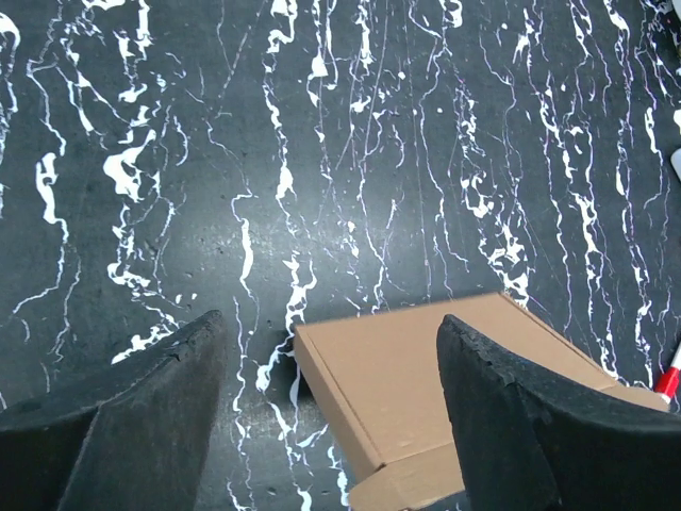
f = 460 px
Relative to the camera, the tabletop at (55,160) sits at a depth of 33.9 cm.
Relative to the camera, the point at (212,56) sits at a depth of 38.1 cm.
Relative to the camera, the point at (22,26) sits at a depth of 34.0 cm.
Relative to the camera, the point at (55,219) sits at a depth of 33.6 cm.
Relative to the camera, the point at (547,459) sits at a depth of 7.1 cm.
